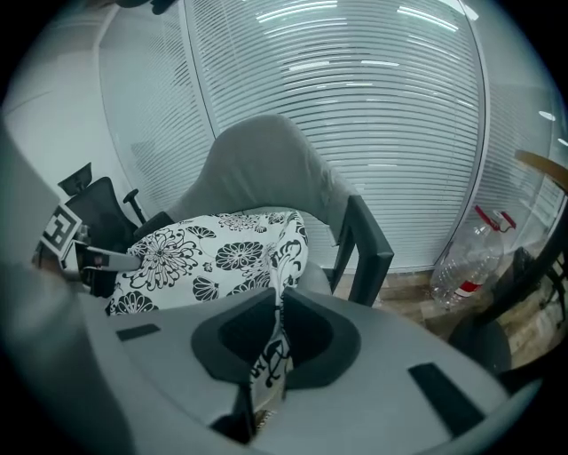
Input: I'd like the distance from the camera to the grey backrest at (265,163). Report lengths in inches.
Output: About 13.6 inches
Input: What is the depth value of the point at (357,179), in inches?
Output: About 16.9 inches
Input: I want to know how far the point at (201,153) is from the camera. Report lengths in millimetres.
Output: About 500 millimetres
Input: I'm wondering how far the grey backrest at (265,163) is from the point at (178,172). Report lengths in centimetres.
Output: About 58.0 centimetres
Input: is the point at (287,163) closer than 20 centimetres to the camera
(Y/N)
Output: N
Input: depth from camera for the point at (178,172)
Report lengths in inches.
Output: About 22.9 inches
